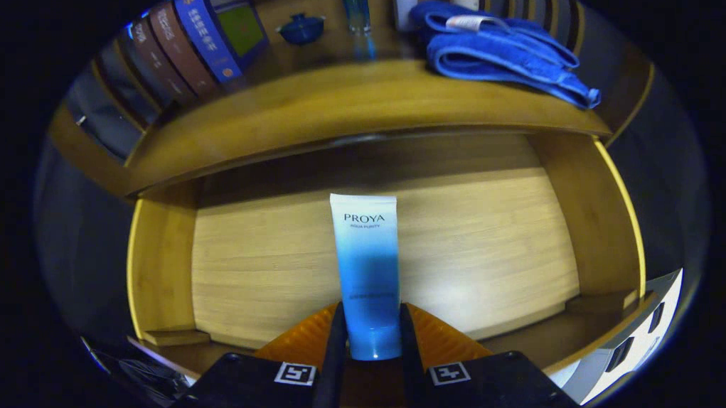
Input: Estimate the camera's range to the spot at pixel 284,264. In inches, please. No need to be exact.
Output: 8in
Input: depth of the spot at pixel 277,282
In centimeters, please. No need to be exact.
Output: 19cm
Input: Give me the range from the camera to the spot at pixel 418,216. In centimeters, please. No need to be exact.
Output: 20cm
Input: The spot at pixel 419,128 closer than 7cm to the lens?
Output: No
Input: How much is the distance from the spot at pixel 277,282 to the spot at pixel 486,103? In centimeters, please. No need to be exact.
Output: 24cm
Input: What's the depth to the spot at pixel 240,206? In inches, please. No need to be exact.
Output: 9in
